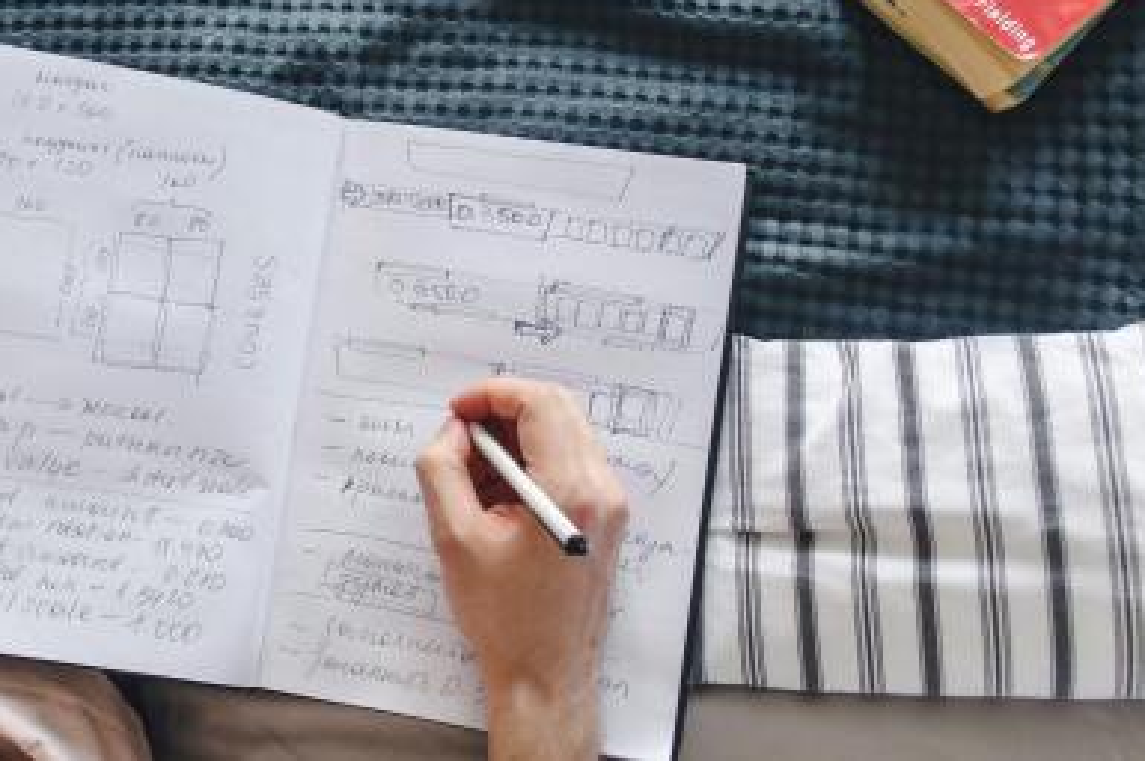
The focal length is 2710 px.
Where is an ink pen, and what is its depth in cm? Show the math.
Location: (527, 491)
Endpoints: (468, 423), (584, 554)
Span in pixels = √((584 - 468)² + (554 - 423)²) = 175 px
True span ≈ 7.8 cm
Distance = focal length × true span / span in pixels = 2710 × 7.8 / 175 = 120.8 cm
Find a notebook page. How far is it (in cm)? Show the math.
Location: (96, 370)
Endpoints: (43, 655), (150, 78)
Span in pixels = √((150 - 43)² + (655 - 78)²) = 587 px
True span ≈ 28.8 cm
Distance = focal length × true span / span in pixels = 2710 × 28.8 / 587 = 133.0 cm
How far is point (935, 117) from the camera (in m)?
1.34
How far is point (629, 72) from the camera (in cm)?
135.5
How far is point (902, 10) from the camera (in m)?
1.32
